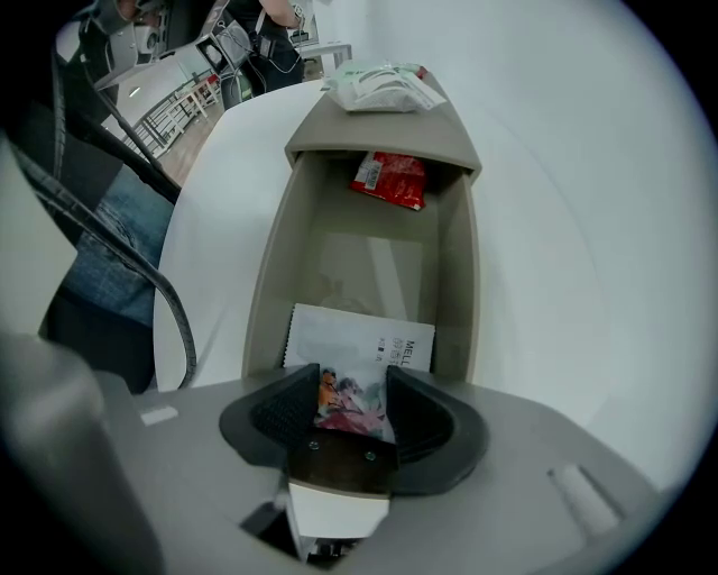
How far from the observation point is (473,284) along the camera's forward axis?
7.3cm

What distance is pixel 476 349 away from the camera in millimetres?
66

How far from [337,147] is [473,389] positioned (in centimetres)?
15.0

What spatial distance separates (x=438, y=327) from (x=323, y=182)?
152mm

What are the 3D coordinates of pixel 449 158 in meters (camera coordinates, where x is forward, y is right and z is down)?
(0.077, 0.053, -0.072)

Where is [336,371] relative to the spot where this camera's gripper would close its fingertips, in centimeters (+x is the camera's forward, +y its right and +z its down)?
(-0.4, -0.7, 0.3)

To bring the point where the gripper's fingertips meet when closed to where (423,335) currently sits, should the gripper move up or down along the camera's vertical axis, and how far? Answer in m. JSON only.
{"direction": "up", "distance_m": 0.019}

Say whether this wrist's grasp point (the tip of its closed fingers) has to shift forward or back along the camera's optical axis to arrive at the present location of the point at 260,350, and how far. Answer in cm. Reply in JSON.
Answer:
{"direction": "back", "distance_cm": 2.2}

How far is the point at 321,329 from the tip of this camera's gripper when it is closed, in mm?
29

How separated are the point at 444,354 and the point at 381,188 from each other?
0.134 m

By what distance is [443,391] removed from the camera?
2.69 inches

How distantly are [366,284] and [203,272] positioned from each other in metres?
0.167

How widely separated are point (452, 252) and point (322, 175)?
0.124 m

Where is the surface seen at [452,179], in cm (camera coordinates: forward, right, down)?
(10.1, 6.9, -7.6)

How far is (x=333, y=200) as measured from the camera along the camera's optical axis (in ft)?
0.453

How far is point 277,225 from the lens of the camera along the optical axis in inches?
3.37

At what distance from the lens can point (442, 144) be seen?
8.0cm

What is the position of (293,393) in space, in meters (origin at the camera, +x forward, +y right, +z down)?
(0.081, -0.035, 0.060)

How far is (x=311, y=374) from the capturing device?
0.101 m

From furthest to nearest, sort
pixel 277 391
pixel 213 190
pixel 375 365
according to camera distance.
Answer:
pixel 213 190 > pixel 375 365 > pixel 277 391

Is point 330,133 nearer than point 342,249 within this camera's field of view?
Yes

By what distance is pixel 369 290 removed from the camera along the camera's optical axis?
11.9 cm

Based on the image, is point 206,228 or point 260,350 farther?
point 206,228

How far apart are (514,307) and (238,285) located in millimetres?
247

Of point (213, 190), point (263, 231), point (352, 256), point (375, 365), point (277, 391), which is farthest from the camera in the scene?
point (213, 190)

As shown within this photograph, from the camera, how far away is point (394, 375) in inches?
3.92

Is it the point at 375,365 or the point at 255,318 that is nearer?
the point at 255,318
